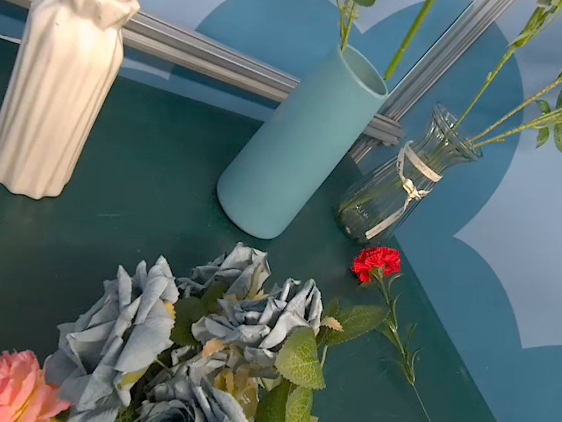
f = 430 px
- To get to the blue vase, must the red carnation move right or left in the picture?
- Left.
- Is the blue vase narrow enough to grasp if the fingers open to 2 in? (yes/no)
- No.
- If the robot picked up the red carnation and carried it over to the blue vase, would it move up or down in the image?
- Up.
